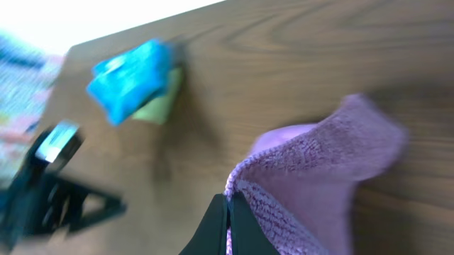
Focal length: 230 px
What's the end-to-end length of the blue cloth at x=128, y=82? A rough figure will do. 17 cm end to end.
